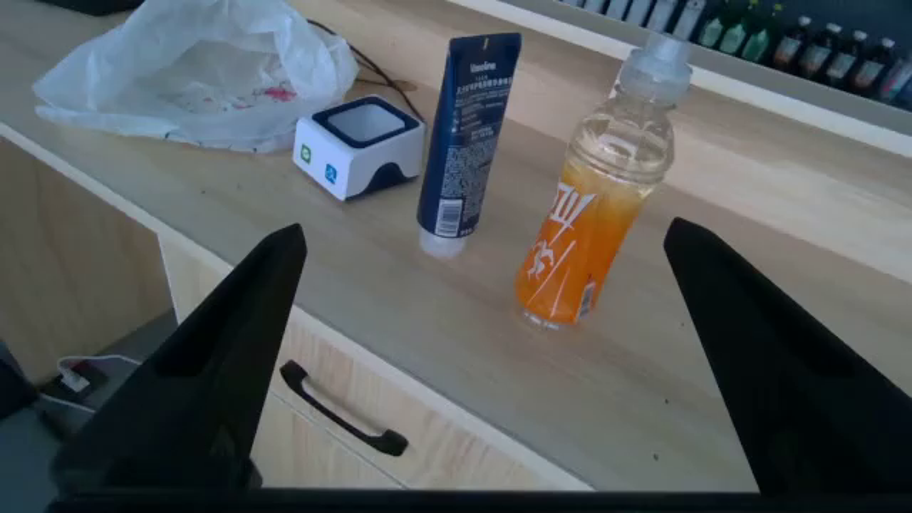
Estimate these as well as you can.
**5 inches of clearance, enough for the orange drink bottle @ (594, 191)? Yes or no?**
Yes.

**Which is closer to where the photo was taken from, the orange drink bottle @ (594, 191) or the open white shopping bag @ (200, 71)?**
The orange drink bottle.

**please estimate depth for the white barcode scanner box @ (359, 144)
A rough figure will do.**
Around 47 centimeters.

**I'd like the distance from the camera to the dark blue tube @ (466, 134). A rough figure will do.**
Around 37 centimeters.

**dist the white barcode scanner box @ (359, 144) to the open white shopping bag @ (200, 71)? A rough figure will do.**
Around 36 centimeters.

